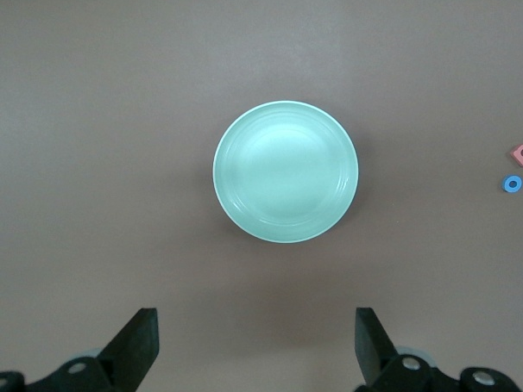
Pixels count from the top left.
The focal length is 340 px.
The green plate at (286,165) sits 0.472 m from the camera.
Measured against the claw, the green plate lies right.
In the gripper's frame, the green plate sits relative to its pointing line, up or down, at 0.067 m up.
